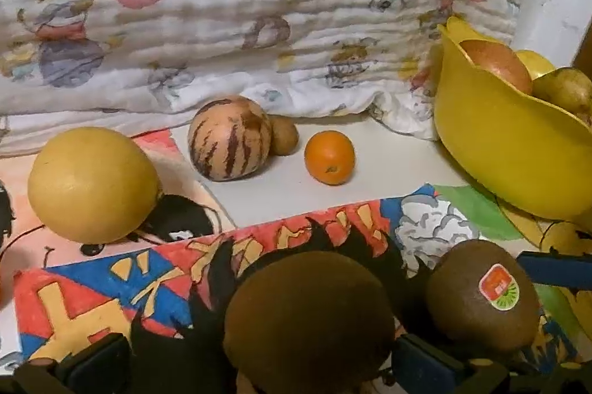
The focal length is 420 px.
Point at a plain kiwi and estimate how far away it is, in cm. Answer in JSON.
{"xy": [309, 323], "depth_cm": 13.6}
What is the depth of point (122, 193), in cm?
17.5
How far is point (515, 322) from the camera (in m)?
0.165
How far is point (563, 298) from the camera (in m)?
0.232
